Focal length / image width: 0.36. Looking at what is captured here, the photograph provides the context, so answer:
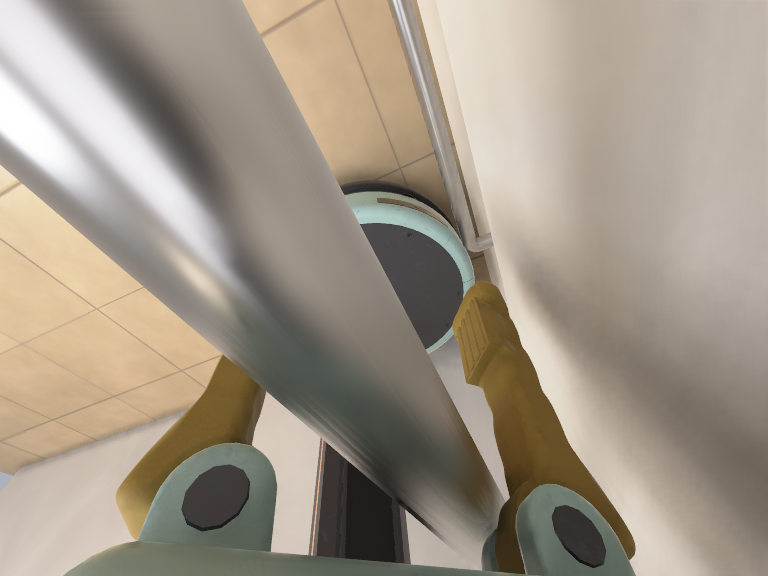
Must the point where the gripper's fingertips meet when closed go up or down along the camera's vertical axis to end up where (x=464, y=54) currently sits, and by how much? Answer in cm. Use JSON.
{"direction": "up", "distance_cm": 8.6}

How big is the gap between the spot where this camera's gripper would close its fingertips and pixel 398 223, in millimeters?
402

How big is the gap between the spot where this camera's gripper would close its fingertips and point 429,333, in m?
0.57

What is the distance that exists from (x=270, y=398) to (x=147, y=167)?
3.601ft

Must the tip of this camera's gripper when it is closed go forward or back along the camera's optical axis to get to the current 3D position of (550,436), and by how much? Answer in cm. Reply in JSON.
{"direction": "back", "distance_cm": 5.9}

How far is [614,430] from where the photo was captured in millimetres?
104

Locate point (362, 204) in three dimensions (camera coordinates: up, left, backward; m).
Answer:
(0.142, 0.037, -0.514)

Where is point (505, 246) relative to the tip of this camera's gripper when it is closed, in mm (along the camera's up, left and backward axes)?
(23, -61, -21)

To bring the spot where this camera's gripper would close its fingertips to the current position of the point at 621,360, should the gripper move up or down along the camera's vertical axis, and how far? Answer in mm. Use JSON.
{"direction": "down", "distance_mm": 17}

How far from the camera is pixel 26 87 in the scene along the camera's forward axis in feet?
0.05

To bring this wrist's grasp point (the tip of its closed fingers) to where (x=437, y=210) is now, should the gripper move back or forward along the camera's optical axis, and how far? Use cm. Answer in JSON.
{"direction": "forward", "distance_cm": 49.2}

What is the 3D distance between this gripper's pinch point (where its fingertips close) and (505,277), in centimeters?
9.0

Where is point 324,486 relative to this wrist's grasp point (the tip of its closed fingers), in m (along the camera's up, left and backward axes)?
(-0.262, 0.081, -0.267)

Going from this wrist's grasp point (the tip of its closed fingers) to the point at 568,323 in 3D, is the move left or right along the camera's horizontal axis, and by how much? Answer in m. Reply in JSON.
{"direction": "right", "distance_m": 0.065}

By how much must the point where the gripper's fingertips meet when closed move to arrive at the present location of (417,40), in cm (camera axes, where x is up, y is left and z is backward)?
(25.5, -3.3, -17.4)

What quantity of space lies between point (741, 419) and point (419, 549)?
2.206 ft

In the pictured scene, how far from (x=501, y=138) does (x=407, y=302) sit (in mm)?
529

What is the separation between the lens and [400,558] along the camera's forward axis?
1.183 ft

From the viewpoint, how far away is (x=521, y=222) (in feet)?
0.39

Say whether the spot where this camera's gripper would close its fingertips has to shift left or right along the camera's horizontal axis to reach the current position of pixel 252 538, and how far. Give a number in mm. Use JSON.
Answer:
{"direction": "left", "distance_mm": 21}
